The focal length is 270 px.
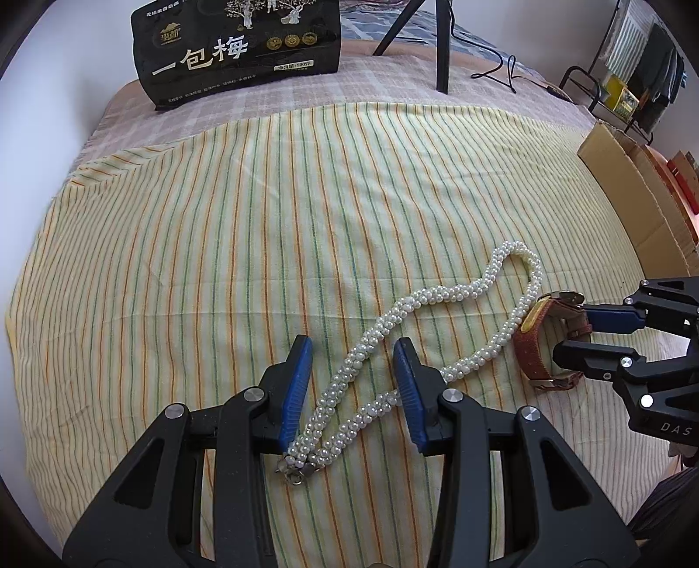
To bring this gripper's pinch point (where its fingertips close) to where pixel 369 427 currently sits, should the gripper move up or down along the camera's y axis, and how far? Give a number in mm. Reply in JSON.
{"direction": "down", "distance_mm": 33}

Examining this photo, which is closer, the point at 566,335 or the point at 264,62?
the point at 566,335

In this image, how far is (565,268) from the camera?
15.0cm

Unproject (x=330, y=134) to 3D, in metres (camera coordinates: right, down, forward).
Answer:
(-0.016, -0.108, 0.186)

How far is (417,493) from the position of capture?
0.304 ft

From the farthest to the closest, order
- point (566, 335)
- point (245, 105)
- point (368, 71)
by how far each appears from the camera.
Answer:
point (368, 71), point (245, 105), point (566, 335)

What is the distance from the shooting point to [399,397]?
11.0 centimetres

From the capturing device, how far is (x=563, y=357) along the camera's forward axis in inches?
4.44

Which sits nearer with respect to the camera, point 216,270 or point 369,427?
point 369,427

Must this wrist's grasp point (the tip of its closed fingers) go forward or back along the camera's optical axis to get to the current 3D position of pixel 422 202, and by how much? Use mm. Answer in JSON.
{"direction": "forward", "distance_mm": 31}

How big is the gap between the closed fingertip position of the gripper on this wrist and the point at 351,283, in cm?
3.1

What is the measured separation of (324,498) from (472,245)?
158 millimetres

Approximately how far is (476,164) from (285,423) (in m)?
0.213

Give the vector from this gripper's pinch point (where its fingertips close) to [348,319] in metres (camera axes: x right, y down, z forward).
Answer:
(-0.001, -0.014, -0.005)

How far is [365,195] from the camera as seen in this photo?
6.30 inches

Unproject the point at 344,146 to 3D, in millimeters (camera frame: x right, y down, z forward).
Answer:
(-5, -94, 180)

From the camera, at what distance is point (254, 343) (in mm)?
117

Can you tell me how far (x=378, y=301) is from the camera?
0.430ft

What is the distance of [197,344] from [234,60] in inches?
11.18

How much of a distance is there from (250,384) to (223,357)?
19 millimetres

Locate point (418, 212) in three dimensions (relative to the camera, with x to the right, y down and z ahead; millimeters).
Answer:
(41, -39, 158)

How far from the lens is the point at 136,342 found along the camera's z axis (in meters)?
0.108

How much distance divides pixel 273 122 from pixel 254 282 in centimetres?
14.5

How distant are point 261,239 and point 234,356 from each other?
64 millimetres

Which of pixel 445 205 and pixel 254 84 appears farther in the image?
pixel 254 84

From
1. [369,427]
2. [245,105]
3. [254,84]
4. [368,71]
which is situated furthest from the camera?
[368,71]

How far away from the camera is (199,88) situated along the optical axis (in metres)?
0.211
